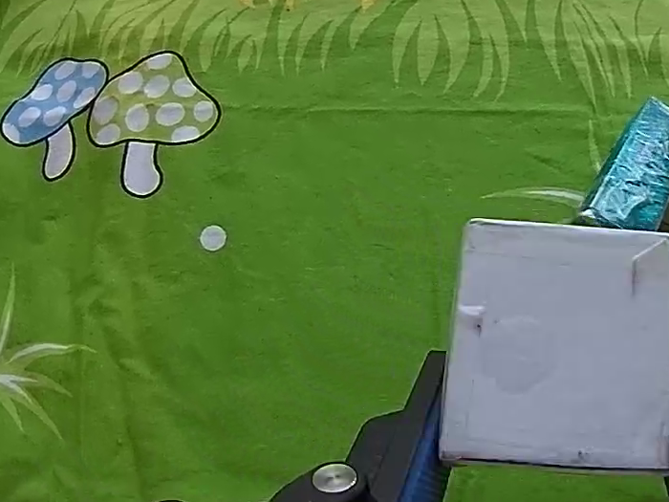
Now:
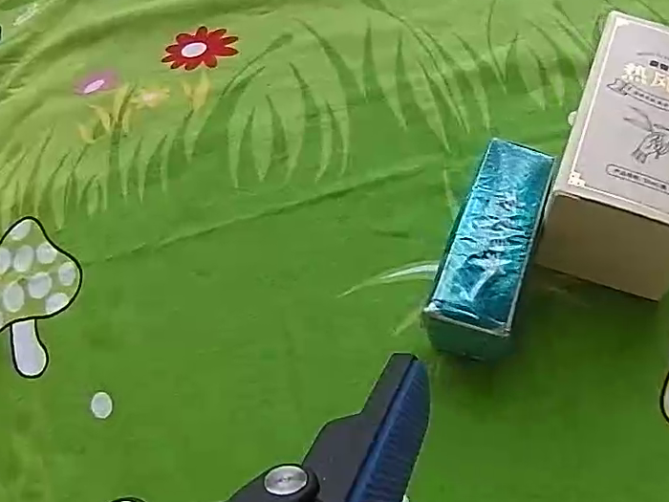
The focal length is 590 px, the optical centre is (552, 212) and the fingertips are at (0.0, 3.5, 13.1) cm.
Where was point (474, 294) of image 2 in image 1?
[626, 213]
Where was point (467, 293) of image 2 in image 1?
[621, 210]
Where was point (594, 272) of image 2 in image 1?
out of view
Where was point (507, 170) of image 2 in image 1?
[661, 124]
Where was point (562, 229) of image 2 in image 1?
out of view
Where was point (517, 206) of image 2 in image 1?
[668, 153]
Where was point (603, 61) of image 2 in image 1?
out of view
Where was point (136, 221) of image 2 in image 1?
[287, 84]
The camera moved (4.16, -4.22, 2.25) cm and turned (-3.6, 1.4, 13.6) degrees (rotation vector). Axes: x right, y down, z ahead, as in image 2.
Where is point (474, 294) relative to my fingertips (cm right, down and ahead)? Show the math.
Same point in image 1: (626, 213)
Lens distortion: small
Without the rotation = (626, 213) rotated by (3.6, -1.4, -13.6) degrees = (605, 161)
Shift in y = 161 - 294 = -133 px
Pixels from centre = 161 - 212 = -51 px
Depth = (focal length × move down - pixels from centre × move ahead) / shift = (590 × (-4.22) - (-51) × 2.25) / (-133) = (-2489.8 - (-114.75)) / (-133) = -2375.05 / (-133) = 17.9 cm
Right of the camera = (x - centre x) × depth / focal length = (474 - 552) × 17.9 / 590 = -2.4 cm
Down from the camera = (y - centre y) × depth / focal length = (294 - 212) × 17.9 / 590 = 2.5 cm
Offset = (right, down, depth) - fingertips = (-2.4, 2.5, 17.9) - (0.0, 3.5, 13.1) = (-2.4, -1.0, 4.8) cm
Between the fingers? no
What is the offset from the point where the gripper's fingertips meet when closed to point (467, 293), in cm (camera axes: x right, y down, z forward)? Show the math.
Same point in image 1: (621, 210)
Lens distortion: small
Without the rotation = (621, 210) rotated by (3.6, -1.4, -13.6) degrees = (600, 159)
Shift in y = 159 - 293 = -134 px
Pixels from centre = 159 - 212 = -53 px
Depth = (focal length × move down - pixels from centre × move ahead) / shift = (590 × (-4.22) - (-53) × 2.25) / (-134) = (-2489.8 - (-119.25)) / (-134) = -2370.55 / (-134) = 17.7 cm
Right of the camera = (x - centre x) × depth / focal length = (467 - 552) × 17.7 / 590 = -2.5 cm
Down from the camera = (y - centre y) × depth / focal length = (293 - 212) × 17.7 / 590 = 2.4 cm
Offset = (right, down, depth) - fingertips = (-2.5, 2.4, 17.7) - (0.0, 3.5, 13.1) = (-2.5, -1.1, 4.6) cm
Between the fingers? no
